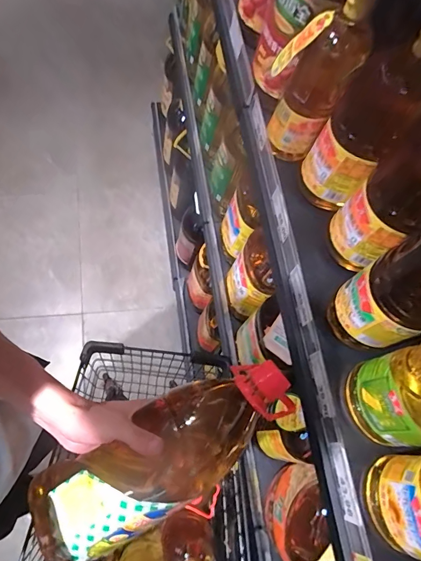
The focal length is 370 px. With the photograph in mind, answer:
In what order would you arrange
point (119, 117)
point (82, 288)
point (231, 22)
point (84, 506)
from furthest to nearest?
point (119, 117) > point (82, 288) > point (231, 22) > point (84, 506)

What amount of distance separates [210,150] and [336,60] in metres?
0.577

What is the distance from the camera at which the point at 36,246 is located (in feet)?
4.850

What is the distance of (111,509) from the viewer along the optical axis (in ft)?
1.013

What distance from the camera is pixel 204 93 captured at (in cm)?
114.7

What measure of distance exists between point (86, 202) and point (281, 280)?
121.4 centimetres

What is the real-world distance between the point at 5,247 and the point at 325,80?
131.9 cm

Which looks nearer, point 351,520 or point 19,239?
point 351,520

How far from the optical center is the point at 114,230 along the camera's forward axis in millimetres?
1564

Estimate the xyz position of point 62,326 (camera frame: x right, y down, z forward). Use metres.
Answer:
(-0.598, 0.189, 1.372)

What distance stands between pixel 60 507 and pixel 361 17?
0.651m

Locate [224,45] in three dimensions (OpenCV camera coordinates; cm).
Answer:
(1.3, -48.2, 84.8)

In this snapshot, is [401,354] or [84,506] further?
[401,354]

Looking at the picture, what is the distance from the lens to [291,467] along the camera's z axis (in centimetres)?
76.2

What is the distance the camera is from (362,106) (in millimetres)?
590

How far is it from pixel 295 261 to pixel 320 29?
303 mm

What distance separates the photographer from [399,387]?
1.504 ft

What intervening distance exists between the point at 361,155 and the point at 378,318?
23.0 centimetres

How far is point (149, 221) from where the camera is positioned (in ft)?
5.240

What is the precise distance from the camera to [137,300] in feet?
4.962

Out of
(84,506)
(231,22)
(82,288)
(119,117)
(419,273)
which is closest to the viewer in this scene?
(84,506)

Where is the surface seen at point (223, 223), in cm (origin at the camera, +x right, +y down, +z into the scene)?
(2.0, -14.2, 103.1)

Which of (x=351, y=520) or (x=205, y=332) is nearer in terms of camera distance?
(x=351, y=520)
